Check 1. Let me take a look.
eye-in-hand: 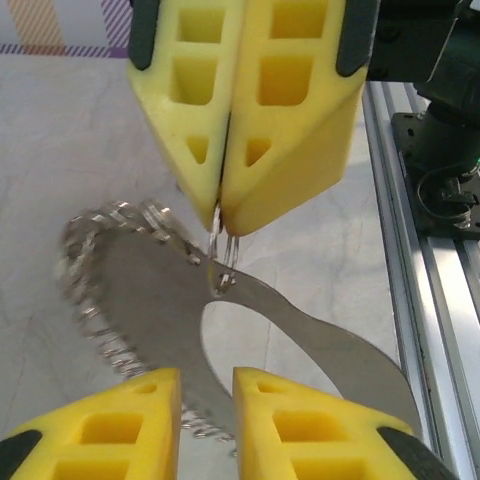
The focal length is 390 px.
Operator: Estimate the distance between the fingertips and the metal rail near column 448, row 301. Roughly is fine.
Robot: 11 inches
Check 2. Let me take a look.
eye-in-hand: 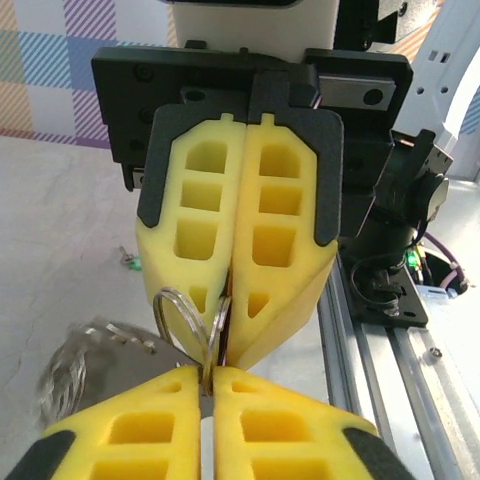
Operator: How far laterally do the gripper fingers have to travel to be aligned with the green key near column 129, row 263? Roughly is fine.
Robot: 3 inches left
